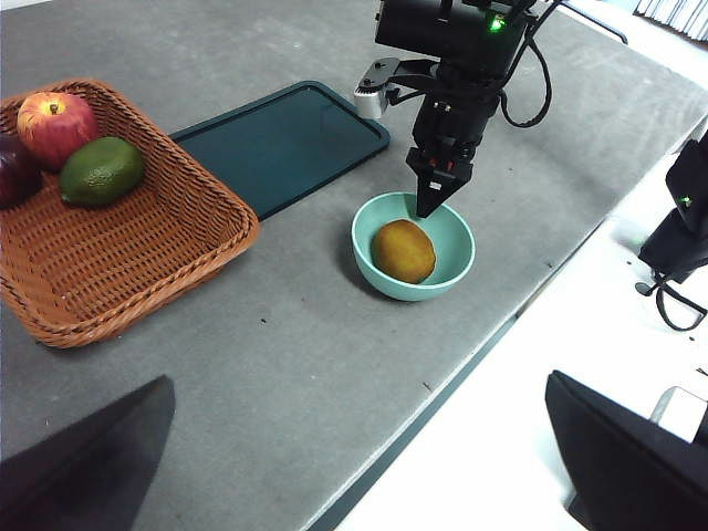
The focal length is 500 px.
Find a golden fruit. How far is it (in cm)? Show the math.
Location: (403, 249)
Edge pixels: (379, 228), (427, 276)
Span in pixels = sqrt((427 - 379)^2 + (276 - 228)^2) = 68 px
True span: about 6.7 cm
Depth = focal length * true span / span in pixels = 500 * 6.7 / 68 = 49.3 cm
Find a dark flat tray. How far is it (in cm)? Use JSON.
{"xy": [277, 143], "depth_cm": 61.6}
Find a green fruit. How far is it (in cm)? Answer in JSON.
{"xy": [101, 172], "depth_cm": 46.4}
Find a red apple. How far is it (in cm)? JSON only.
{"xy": [50, 123], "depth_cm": 46.5}
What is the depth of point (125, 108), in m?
0.52
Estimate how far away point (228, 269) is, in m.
0.49
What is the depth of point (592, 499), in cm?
10.2
